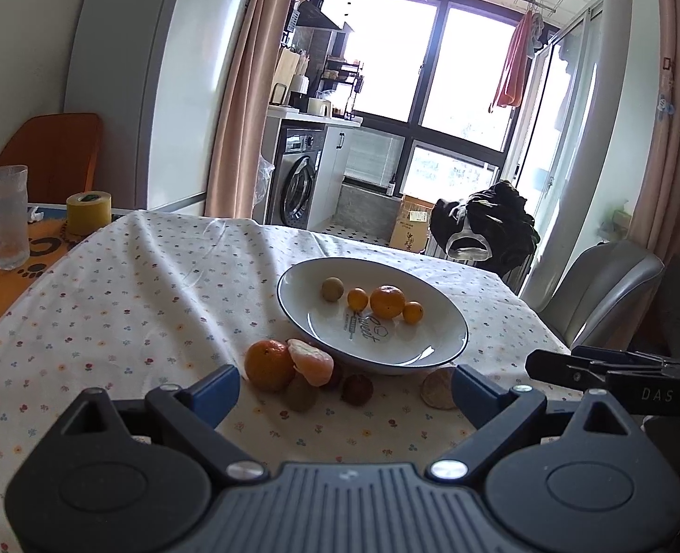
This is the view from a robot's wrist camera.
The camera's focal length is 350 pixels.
Prompt: What's the depth of the surface at <595, 325> in this frame in mm?
Response: 820

Prompt: What's the depth of the surface at <162, 318> in this frame in mm?
Response: 315

Prompt: What's the depth of the surface at <118, 348> in this frame in mm?
Response: 260

